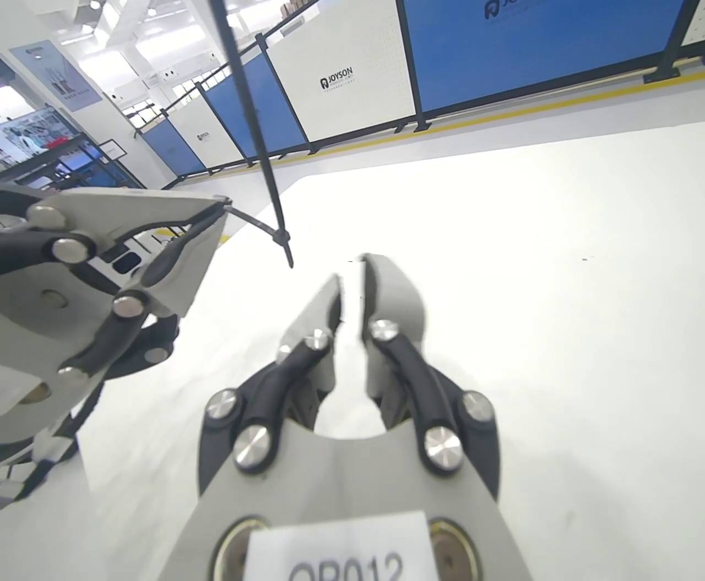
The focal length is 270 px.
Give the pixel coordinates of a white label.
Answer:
[345, 550]

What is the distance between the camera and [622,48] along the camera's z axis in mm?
1399

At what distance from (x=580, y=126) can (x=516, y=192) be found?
1666 millimetres

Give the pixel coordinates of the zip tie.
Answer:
(280, 238)

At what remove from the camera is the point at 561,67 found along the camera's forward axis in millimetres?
1579

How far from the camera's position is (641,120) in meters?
1.224

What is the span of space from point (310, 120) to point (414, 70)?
1149 mm

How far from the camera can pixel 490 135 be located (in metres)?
1.647

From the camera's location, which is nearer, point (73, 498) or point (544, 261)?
point (544, 261)

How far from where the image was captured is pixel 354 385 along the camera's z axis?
20.6 cm

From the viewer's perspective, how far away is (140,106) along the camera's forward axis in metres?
4.065

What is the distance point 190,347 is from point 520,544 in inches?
13.88

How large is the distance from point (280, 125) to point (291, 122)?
0.554ft

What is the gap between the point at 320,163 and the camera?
2450mm

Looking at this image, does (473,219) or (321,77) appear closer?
(473,219)

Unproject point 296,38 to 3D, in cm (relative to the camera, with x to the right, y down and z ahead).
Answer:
(-52.0, -205.7, 210.8)

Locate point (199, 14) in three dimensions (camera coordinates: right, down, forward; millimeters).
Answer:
(-2173, -3644, 3366)

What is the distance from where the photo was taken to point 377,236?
0.332 m

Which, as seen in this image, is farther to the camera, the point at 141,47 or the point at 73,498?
the point at 141,47
